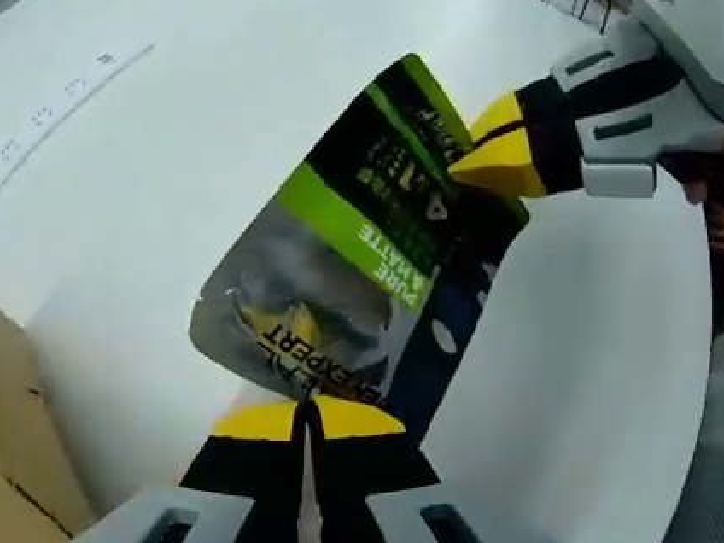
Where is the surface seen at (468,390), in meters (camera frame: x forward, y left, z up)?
(0.164, -0.053, -0.057)

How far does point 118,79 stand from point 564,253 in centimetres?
36.0

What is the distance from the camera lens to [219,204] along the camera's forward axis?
18.5 cm

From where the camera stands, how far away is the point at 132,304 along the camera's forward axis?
0.156 m

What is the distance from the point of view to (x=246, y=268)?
114 millimetres

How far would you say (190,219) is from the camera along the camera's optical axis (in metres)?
0.179

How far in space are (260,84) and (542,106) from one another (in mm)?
190

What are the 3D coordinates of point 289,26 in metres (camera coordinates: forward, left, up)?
(0.263, 0.058, 0.217)

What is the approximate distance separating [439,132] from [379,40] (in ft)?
0.572

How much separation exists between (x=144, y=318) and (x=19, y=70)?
0.380 metres

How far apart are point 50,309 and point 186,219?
0.326 ft

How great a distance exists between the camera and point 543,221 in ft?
0.685

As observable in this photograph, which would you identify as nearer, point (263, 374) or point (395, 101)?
point (263, 374)

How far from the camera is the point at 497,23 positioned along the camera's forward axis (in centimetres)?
31.6

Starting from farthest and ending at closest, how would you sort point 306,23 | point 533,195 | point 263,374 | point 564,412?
point 306,23 → point 564,412 → point 533,195 → point 263,374

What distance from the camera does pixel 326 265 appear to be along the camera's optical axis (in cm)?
13.1

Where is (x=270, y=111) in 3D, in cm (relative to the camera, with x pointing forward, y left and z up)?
(21.6, 5.8, 10.5)

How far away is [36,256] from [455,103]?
12.05 inches

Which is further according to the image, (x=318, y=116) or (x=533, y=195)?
(x=318, y=116)

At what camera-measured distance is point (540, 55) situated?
299mm

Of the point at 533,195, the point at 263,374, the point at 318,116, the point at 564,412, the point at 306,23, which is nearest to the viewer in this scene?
the point at 263,374

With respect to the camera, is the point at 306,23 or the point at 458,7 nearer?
the point at 306,23

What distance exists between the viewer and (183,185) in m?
0.187
